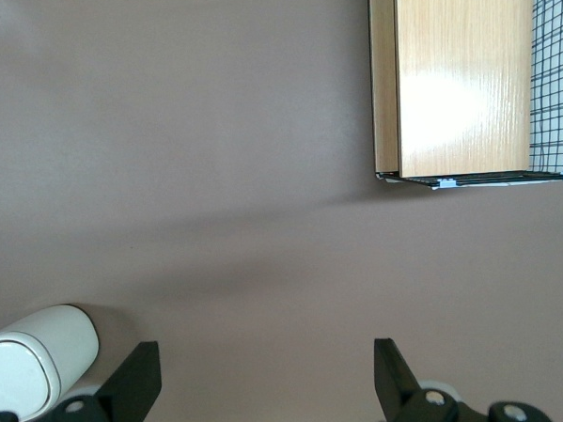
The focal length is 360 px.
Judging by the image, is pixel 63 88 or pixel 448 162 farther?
pixel 63 88

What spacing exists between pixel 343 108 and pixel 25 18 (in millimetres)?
521

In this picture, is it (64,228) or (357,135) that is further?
(64,228)

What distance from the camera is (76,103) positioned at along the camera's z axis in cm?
59.5

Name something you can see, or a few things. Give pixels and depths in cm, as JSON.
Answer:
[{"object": "can", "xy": [31, 367], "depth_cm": 50.7}]

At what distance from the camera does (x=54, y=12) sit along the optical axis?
1.898ft

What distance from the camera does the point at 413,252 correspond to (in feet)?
1.967

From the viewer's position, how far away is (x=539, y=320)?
0.604m

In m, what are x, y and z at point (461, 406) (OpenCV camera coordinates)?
(0.048, 0.053, 0.094)

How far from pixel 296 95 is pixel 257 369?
0.474 metres

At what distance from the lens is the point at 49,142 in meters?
0.605

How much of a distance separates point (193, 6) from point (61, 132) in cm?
29.6

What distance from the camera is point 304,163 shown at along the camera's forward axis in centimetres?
59.0

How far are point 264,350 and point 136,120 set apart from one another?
0.443 m

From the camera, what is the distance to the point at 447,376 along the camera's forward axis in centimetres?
62.5

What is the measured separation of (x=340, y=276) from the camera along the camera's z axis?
610 mm

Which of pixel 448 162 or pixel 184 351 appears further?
pixel 184 351

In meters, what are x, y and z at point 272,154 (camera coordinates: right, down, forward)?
(-0.015, -0.092, 0.590)
